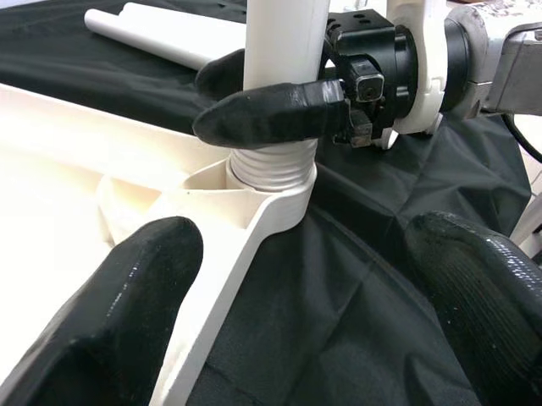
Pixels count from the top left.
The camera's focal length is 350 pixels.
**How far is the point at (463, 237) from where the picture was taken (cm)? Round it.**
8

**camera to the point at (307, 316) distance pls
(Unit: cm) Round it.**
19

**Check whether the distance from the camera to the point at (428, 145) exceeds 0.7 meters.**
no

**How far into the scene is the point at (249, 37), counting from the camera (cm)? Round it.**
15

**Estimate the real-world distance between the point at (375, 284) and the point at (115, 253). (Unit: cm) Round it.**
17

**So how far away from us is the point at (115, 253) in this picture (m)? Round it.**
0.07

